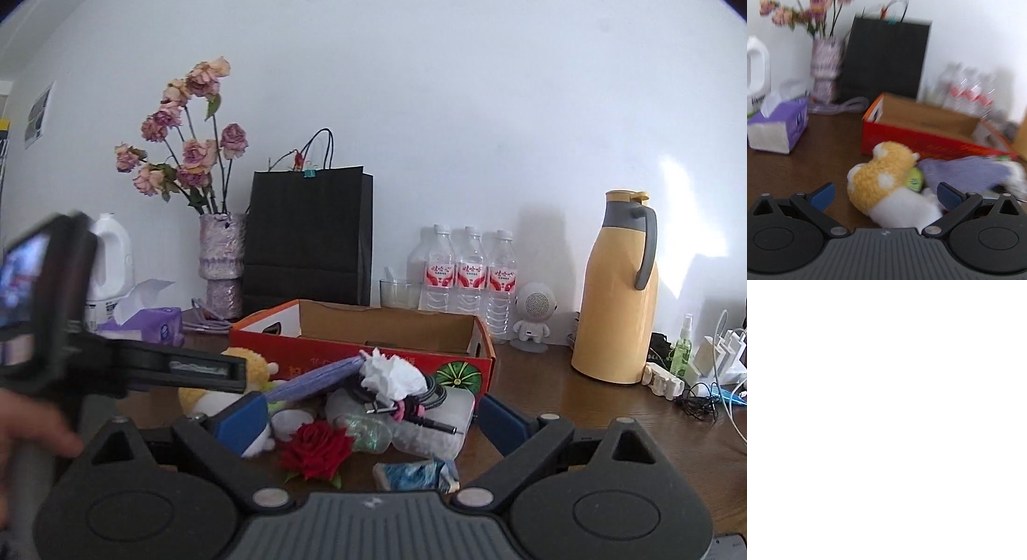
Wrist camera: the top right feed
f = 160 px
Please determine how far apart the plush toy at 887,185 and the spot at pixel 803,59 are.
approximately 67.7 centimetres
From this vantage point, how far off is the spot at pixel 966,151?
approximately 26.6 centimetres
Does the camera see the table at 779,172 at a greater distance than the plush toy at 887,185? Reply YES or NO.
YES
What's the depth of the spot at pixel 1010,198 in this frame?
approximately 7.3 centimetres
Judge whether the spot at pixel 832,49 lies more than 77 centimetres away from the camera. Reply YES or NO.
NO
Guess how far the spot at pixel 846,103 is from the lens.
approximately 47.1 centimetres
